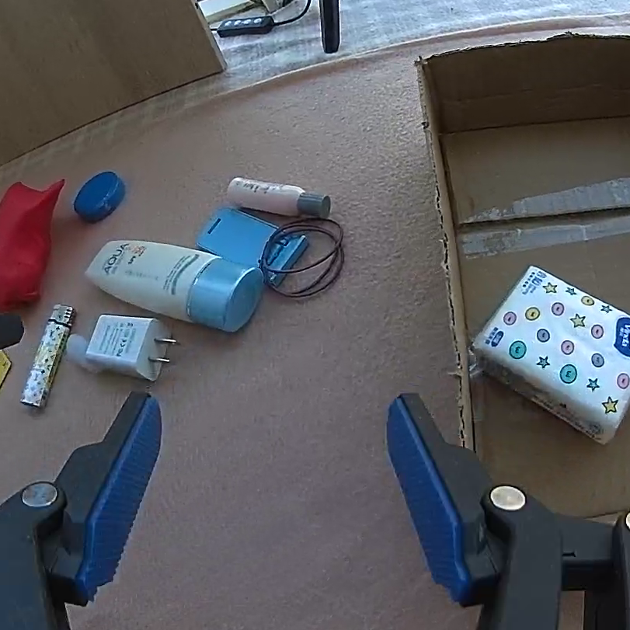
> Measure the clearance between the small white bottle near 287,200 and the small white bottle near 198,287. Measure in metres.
0.05 meters
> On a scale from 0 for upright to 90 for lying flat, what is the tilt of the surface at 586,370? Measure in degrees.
85°
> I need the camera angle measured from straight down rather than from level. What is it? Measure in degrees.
31°
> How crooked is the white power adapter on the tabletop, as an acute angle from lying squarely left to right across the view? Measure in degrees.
8°
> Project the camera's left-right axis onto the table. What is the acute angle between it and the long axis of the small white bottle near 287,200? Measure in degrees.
23°
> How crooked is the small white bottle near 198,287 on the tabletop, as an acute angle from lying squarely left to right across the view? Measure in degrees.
24°
